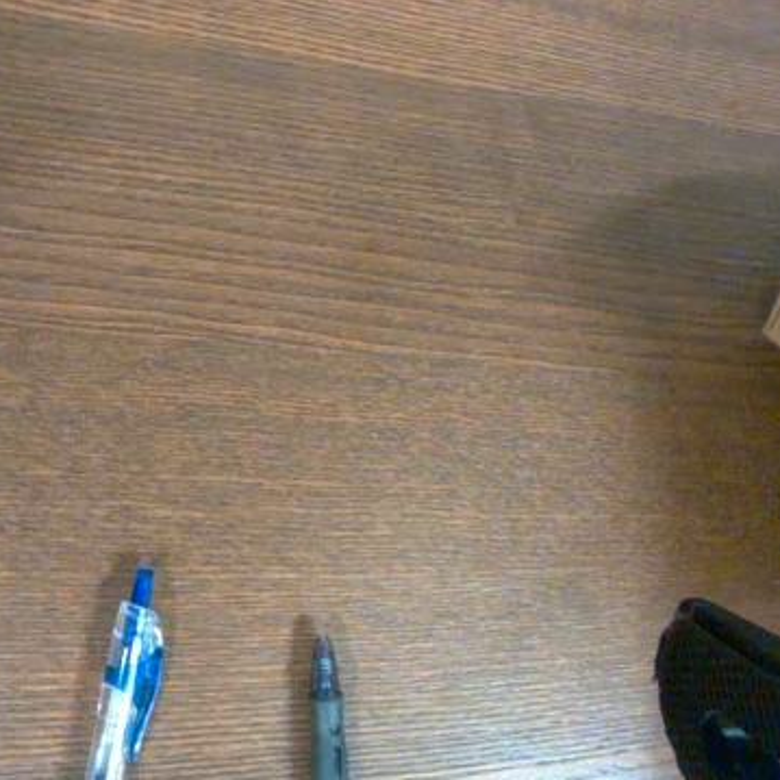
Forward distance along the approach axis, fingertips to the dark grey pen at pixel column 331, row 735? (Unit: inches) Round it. approx. 3 inches
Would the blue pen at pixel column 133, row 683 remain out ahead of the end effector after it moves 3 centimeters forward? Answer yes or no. yes
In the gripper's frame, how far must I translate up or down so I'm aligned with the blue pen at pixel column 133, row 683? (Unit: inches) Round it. down 4 inches
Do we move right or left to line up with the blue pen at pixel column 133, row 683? left
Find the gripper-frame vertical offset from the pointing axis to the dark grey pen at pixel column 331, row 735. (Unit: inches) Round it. down 5 inches
